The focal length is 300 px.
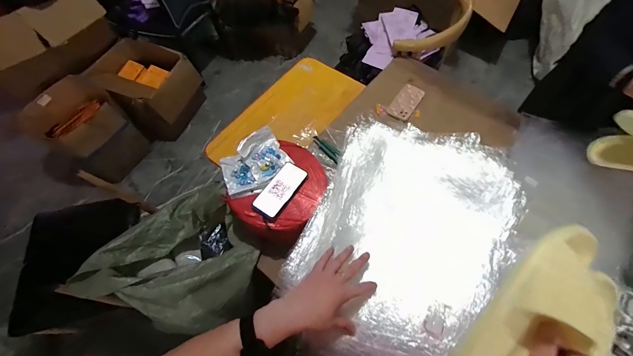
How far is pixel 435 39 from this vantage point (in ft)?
4.124

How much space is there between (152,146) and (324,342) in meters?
1.903

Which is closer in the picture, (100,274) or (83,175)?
(100,274)

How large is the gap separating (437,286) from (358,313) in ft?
0.483

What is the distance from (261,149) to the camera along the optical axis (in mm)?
855

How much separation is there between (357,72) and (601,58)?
0.928 metres

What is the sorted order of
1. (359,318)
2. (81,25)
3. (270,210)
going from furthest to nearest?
1. (81,25)
2. (270,210)
3. (359,318)

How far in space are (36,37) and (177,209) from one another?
1.481 meters

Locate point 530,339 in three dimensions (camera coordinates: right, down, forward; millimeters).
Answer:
(261, 197, 361)

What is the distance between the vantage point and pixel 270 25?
214.3 centimetres

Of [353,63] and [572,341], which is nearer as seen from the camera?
[572,341]

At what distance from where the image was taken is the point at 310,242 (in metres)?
0.556

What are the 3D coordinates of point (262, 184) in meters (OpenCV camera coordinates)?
(-0.150, 0.019, 0.821)

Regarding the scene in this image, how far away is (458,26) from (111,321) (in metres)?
1.922

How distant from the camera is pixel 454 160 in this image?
60.9 centimetres

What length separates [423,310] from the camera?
1.633 feet

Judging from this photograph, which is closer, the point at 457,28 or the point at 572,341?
the point at 572,341

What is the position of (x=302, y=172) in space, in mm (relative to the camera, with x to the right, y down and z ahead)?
(-38, -14, 822)

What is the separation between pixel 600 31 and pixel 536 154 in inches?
15.86

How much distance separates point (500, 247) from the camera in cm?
52.5

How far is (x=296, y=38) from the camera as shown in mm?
2241

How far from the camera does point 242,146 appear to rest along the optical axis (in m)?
0.834

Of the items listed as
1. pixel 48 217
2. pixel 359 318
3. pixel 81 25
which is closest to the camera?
pixel 359 318
